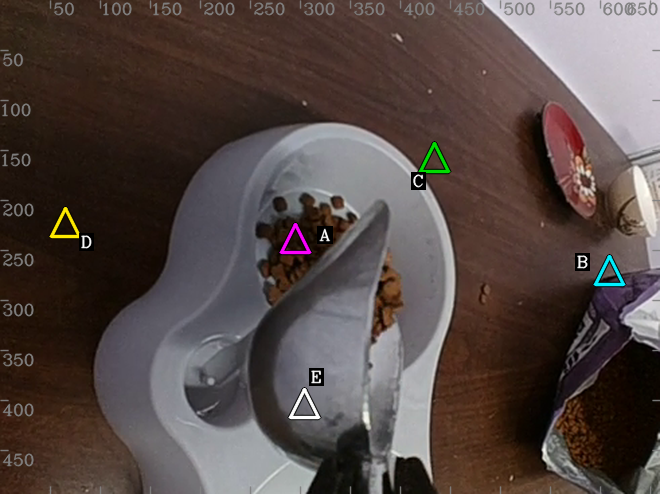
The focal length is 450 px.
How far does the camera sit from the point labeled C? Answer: 14.0 inches.
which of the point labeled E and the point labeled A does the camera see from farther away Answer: The point labeled A.
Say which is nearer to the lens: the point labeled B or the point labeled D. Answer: The point labeled D.
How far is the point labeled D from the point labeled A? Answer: 4.6 inches.
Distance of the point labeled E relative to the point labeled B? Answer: 25.0 inches.
